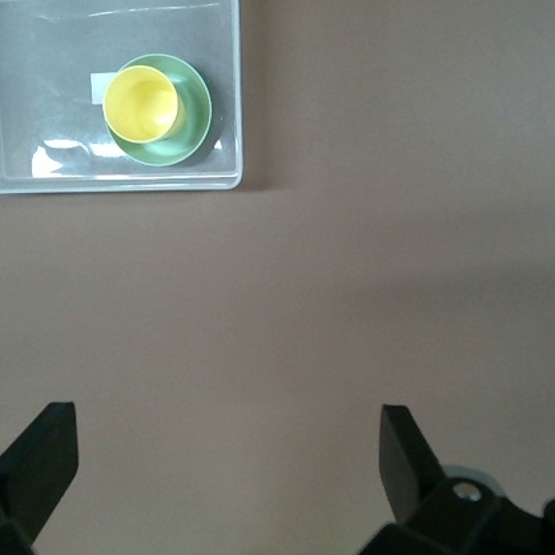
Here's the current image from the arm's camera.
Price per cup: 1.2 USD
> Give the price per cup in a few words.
1.2 USD per cup
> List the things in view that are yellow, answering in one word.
Cup
> vertical distance from gripper axis to the pale mint-green bowl @ (188, 136) (gripper frame) in mm?
up 140 mm
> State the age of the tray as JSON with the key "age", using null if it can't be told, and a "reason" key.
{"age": null, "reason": "The photo can't show how old the tray is."}
> Based on this wrist cam shot, is the pale mint-green bowl @ (188, 136) left of where the TCP is now? (yes/no)
yes
> How far in the gripper's pointing direction does the pale mint-green bowl @ (188, 136) lie beyond the fingertips in mm?
about 401 mm
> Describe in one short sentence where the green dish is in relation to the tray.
The green dish is in the tray.
